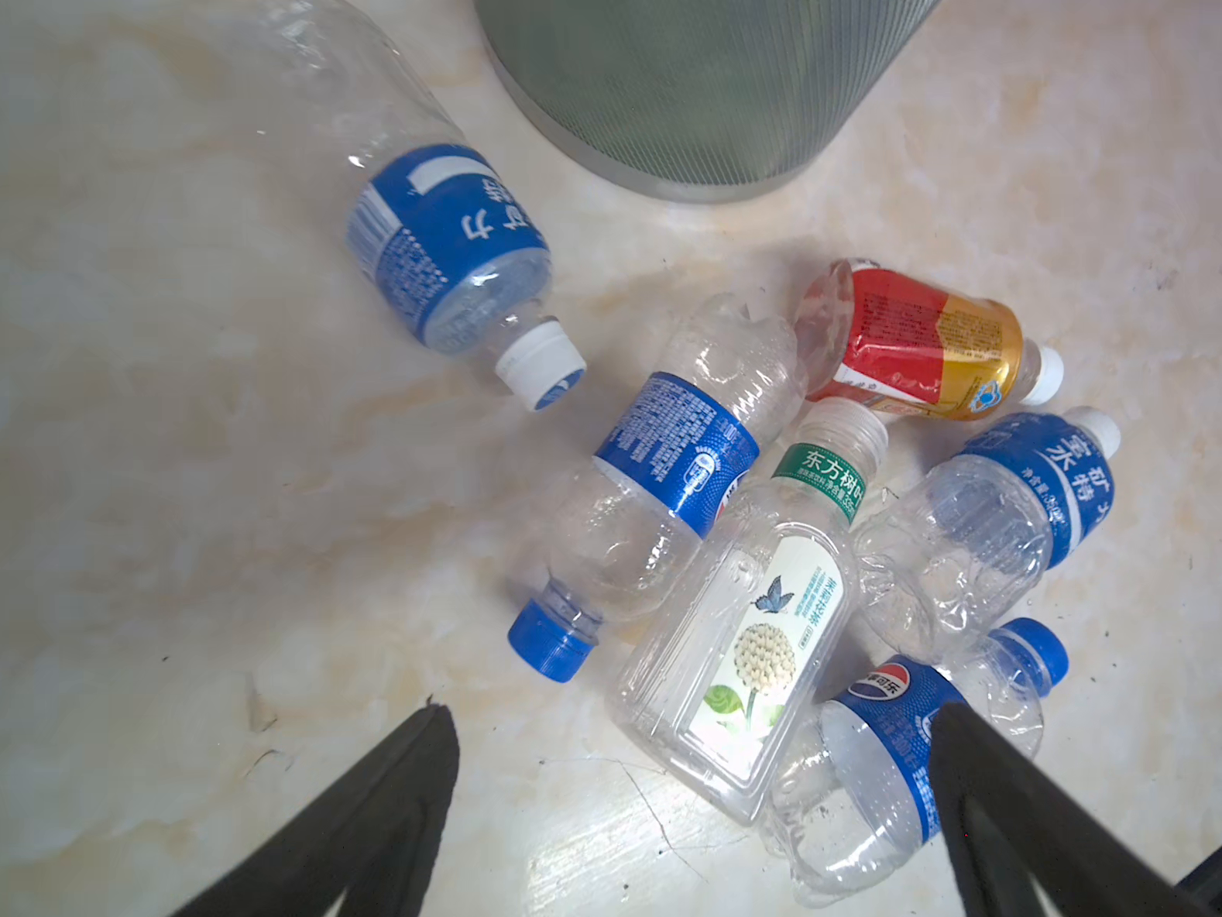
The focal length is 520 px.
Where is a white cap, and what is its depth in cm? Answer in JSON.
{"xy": [541, 365], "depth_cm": 19.9}
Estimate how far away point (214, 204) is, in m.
0.220
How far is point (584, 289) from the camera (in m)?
0.253
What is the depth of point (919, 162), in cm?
31.9
